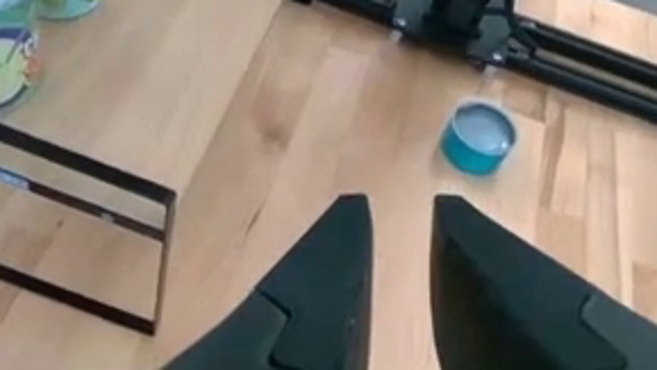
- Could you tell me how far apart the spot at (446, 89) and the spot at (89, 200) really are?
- roughly 0.441 metres
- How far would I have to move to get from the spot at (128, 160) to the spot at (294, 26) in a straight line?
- It comes to 0.357 metres.
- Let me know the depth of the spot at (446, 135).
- 0.698 metres, roughly.
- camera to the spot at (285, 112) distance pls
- It's roughly 0.690 metres from the lens.
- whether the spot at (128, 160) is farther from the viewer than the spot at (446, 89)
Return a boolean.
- false
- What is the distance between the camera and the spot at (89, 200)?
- 0.411 metres.
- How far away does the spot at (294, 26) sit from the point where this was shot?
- 0.759 metres from the camera.
